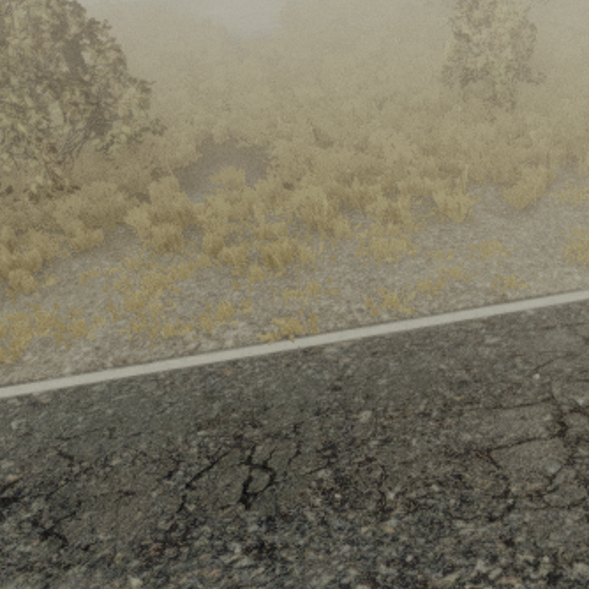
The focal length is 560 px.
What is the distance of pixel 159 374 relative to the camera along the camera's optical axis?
6.10 meters

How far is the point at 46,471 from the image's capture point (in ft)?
17.4

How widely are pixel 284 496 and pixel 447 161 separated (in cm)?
634

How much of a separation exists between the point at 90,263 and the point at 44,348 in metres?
1.75

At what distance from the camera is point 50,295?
805 cm

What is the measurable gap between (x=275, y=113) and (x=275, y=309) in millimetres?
6102

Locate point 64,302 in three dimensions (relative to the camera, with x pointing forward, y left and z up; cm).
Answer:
(785, 281, -11)

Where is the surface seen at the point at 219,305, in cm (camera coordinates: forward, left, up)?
(688, 81, -14)

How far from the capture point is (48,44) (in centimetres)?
1000

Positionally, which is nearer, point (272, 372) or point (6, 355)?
point (272, 372)

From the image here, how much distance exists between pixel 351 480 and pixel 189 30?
17.9 metres

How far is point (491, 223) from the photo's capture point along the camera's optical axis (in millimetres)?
7489

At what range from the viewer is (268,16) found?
21.6 m

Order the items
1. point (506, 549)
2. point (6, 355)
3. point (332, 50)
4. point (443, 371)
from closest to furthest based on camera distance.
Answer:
point (506, 549) < point (443, 371) < point (6, 355) < point (332, 50)

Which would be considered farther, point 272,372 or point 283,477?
point 272,372

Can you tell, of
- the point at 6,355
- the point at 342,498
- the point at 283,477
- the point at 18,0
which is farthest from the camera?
the point at 18,0

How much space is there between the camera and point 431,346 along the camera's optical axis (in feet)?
18.3

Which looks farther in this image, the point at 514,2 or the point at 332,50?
the point at 332,50

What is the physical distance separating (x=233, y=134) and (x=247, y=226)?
14.0 ft

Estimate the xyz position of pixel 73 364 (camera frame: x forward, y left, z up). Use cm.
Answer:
(675, 233, -77)

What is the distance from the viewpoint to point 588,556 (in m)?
3.52

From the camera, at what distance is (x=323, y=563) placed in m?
3.98

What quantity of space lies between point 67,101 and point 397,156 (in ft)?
17.6
